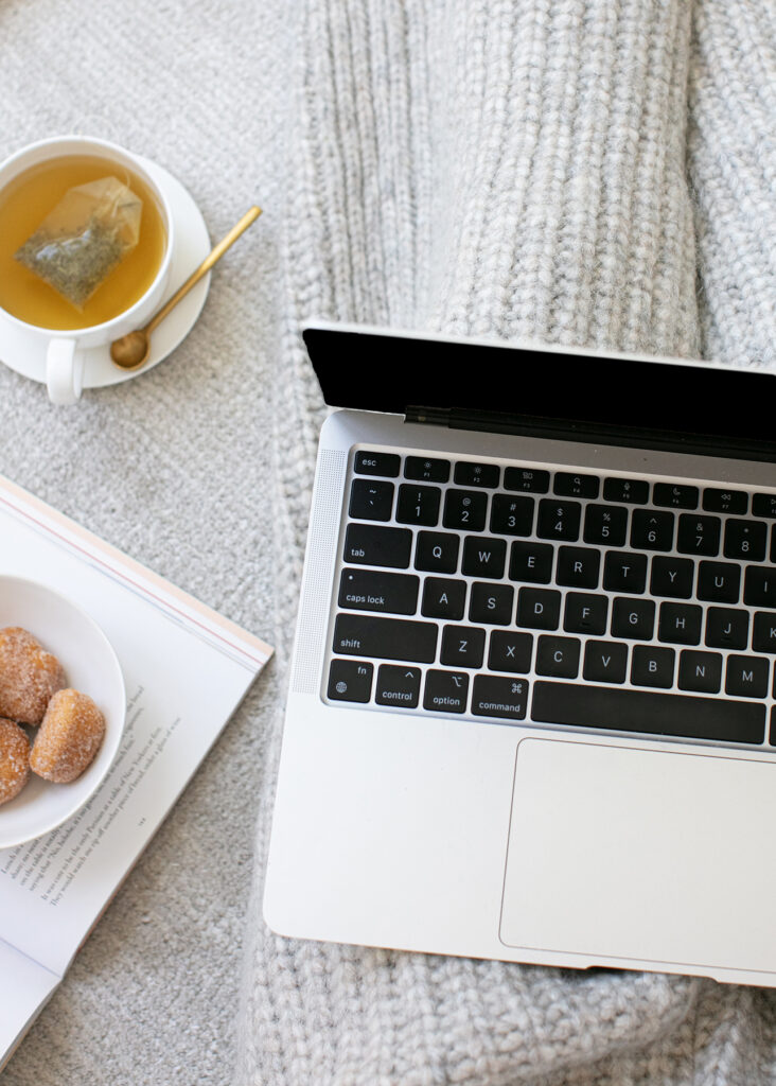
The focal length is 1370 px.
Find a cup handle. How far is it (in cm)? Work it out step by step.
Pixel: (64, 371)
Edges: (63, 339), (65, 403)
Size in the image = sqrt((65 - 63)^2 + (403 - 339)^2) = 64 px
Real size: about 2.9 cm
Distance = focal length * real size / size in the image = 1370 * 2.9 / 64 = 62.1 cm
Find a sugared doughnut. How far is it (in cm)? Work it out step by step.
Pixel: (67, 737)
Edges: (50, 780), (85, 694)
Size in the image = sqrt((85 - 50)^2 + (780 - 694)^2) = 93 px
Real size: about 4.1 cm
Distance = focal length * real size / size in the image = 1370 * 4.1 / 93 = 60.4 cm
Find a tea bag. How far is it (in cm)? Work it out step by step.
Pixel: (84, 238)
Edges: (46, 281), (128, 188)
Size in the image = sqrt((128 - 46)^2 + (281 - 188)^2) = 124 px
Real size: about 5.8 cm
Distance = focal length * real size / size in the image = 1370 * 5.8 / 124 = 64.1 cm
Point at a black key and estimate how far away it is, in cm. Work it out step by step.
Pixel: (648, 712)
Edges: (533, 700), (763, 724)
Size in the image = sqrt((763 - 533)^2 + (724 - 700)^2) = 231 px
Real size: about 9.6 cm
Distance = focal length * real size / size in the image = 1370 * 9.6 / 231 = 56.9 cm
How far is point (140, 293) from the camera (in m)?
0.649
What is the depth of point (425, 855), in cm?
56.7
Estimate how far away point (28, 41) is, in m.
0.694
